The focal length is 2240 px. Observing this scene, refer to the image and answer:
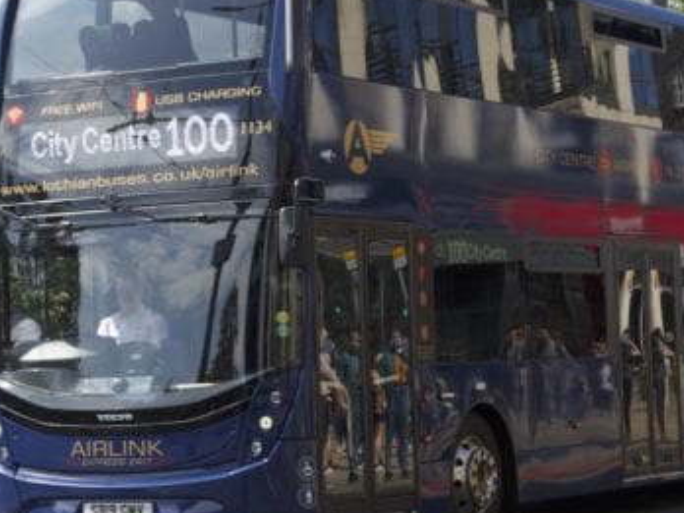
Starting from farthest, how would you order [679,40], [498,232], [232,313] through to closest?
[679,40], [498,232], [232,313]

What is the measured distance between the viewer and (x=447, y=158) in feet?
51.3

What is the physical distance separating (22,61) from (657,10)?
6728mm

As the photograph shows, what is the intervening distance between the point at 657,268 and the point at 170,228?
5984 millimetres

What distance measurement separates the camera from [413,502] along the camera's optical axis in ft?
48.5

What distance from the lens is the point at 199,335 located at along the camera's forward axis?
13.6m

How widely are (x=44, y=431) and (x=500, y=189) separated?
13.6 ft

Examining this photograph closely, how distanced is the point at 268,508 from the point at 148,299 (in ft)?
4.81

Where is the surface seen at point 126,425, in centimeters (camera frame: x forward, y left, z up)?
(1365, 131, -103)

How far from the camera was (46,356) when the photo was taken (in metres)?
14.0

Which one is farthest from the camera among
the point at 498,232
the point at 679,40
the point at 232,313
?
the point at 679,40

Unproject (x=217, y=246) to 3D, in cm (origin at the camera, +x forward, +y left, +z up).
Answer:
(1367, 76, 6)

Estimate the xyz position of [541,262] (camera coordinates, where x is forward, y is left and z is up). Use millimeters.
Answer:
(16718, -1488, -44)

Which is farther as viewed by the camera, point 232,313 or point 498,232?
point 498,232

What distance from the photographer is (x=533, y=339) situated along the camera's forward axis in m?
16.6

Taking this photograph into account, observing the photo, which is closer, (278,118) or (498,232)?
(278,118)

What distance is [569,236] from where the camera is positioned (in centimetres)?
1718

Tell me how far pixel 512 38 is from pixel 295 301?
3.88 metres

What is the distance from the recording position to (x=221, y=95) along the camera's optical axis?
545 inches

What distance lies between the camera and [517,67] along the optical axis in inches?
661

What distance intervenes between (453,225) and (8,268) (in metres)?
3.21

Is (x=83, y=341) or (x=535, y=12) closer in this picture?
(x=83, y=341)

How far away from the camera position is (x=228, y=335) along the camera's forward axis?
1356 centimetres
